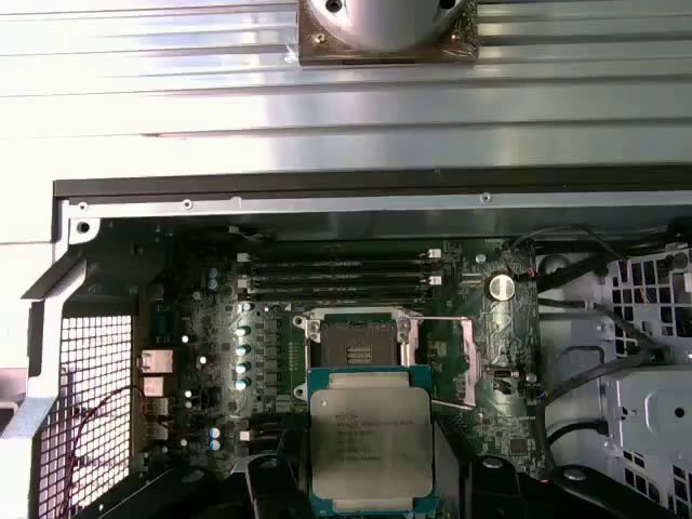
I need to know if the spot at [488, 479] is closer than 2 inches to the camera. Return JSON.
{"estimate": false}
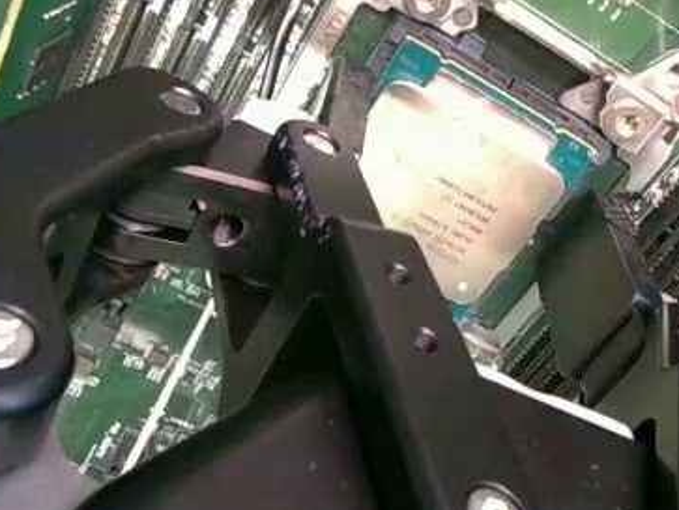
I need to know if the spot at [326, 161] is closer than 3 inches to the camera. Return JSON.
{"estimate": false}
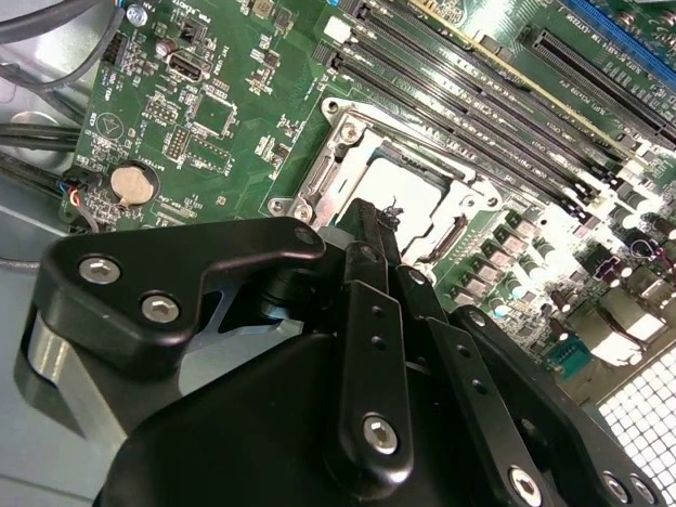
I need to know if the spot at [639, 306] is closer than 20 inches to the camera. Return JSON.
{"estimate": true}
